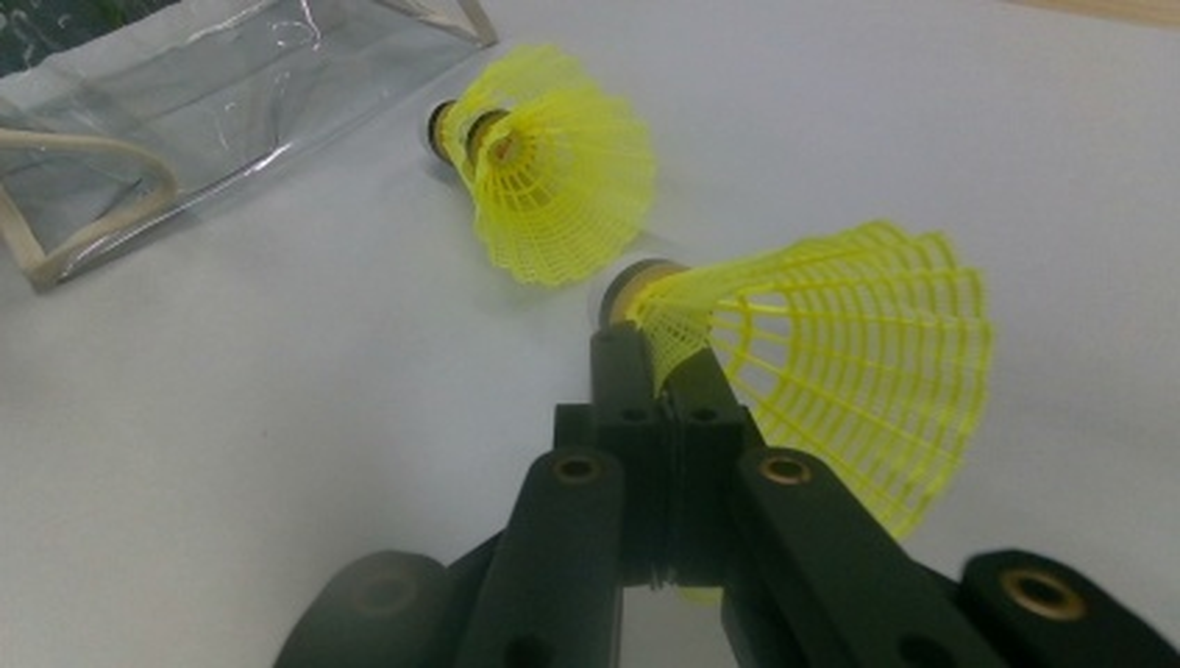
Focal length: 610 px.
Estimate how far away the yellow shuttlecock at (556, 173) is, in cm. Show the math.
Real size ≈ 7.8 cm
Endpoints: (498, 62), (606, 266)
Size in pixels = √((606 - 498)² + (266 - 62)²) = 231 px
Distance from the camera = focal length · real size / size in pixels = 610 · 7.8 / 231 = 20.6 cm
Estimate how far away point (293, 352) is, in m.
0.210
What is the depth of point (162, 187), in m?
0.264
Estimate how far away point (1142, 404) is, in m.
0.152
